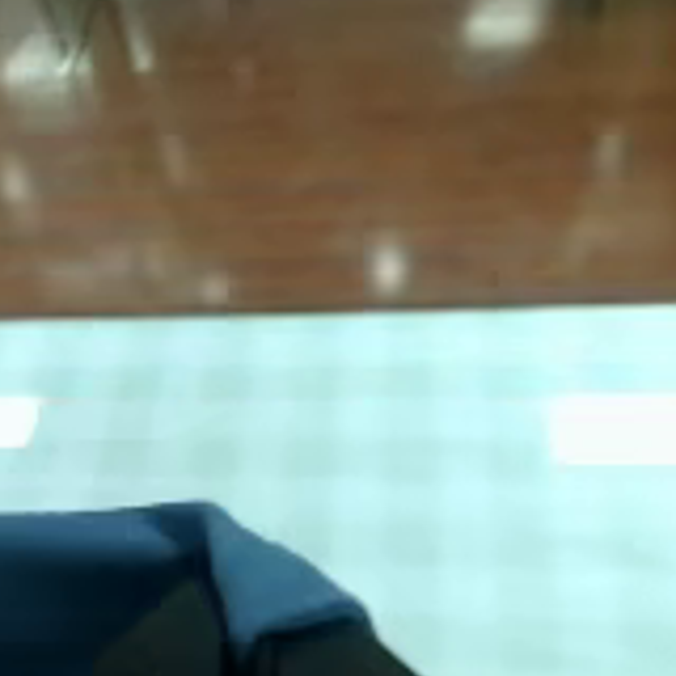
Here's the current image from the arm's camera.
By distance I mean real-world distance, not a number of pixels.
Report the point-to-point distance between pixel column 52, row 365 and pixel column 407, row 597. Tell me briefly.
Around 0.381 m.
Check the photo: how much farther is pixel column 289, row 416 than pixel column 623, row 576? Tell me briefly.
0.110 m.
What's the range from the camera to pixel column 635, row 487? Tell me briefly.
0.722 m, roughly.
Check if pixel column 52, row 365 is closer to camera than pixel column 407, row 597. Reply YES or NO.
NO.
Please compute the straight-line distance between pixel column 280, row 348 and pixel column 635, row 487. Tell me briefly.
Roughly 0.302 m.
